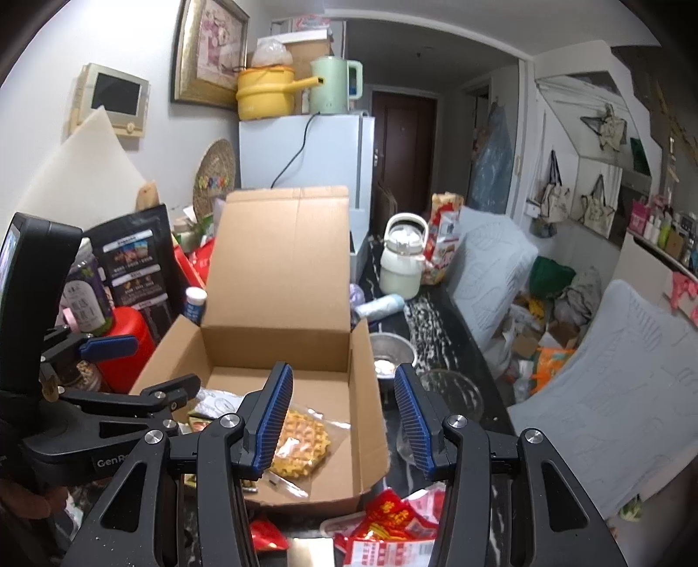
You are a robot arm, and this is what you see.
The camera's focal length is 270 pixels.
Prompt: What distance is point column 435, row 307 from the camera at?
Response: 60.3 cm.

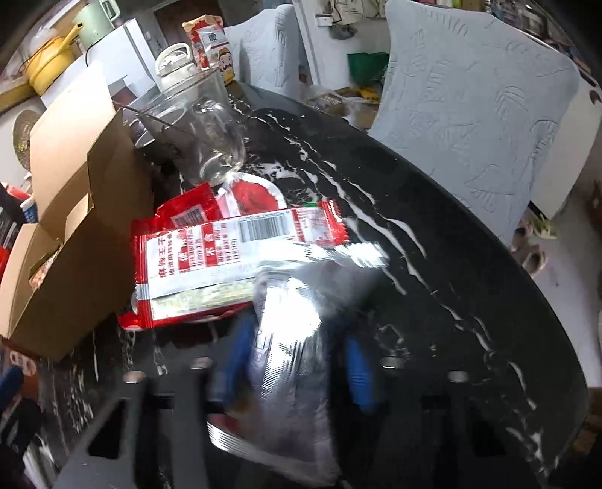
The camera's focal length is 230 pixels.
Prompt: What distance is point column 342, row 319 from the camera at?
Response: 9.3 cm.

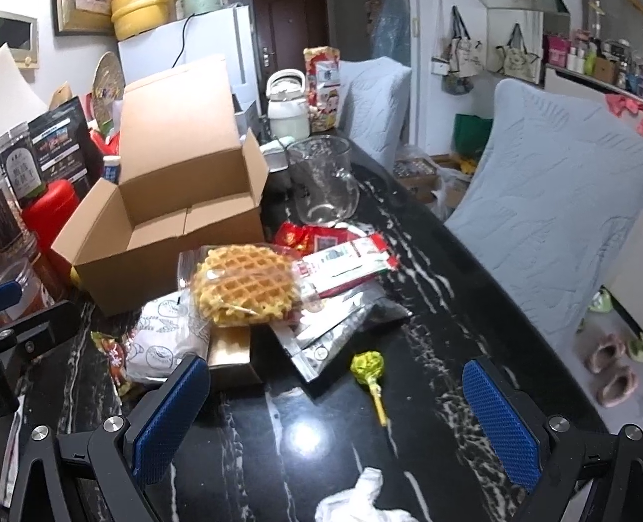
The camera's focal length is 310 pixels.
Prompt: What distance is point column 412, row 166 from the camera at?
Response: 176.9 cm.

